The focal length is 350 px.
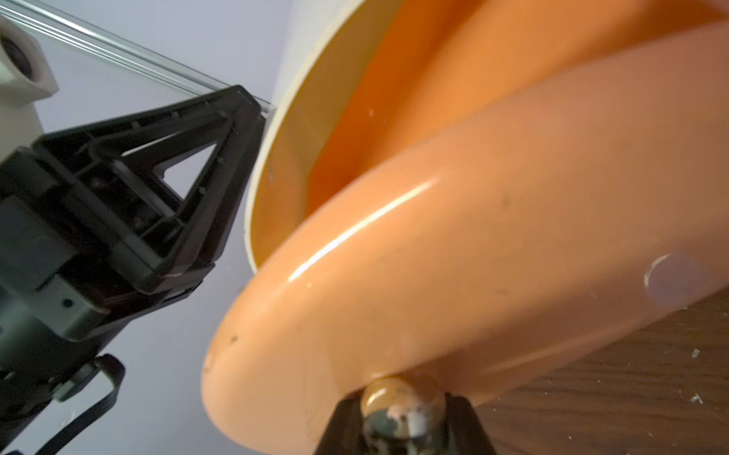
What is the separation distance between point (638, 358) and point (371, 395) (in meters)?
0.228

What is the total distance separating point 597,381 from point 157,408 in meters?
0.569

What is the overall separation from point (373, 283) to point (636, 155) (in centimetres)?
4.6

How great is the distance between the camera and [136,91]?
23.31 inches

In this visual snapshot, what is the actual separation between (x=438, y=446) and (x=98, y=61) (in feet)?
2.353

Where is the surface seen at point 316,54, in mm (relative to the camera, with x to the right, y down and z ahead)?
(-12, -42, 90)

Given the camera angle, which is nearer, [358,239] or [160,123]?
[358,239]

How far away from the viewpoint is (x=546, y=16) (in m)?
0.080

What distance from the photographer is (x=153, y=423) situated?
533 mm

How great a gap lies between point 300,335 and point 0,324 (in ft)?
0.447

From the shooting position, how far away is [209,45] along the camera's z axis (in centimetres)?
57.0

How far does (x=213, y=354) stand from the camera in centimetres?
8.9

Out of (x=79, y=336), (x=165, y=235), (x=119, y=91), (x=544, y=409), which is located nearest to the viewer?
(x=79, y=336)

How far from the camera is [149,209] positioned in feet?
0.494

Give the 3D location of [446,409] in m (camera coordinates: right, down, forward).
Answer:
(0.020, 0.041, 0.085)

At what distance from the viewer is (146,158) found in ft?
0.516

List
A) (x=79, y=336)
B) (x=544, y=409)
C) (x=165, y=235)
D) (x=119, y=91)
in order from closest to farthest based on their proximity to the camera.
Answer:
(x=79, y=336) → (x=165, y=235) → (x=544, y=409) → (x=119, y=91)

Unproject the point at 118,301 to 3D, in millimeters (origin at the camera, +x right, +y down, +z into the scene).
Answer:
(-89, 25, 133)

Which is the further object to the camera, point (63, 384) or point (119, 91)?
point (119, 91)

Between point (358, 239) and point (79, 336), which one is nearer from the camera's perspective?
point (358, 239)

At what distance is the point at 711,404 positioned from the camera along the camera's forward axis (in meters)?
0.184

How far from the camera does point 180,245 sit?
146 millimetres

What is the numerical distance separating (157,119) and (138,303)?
2.87 inches
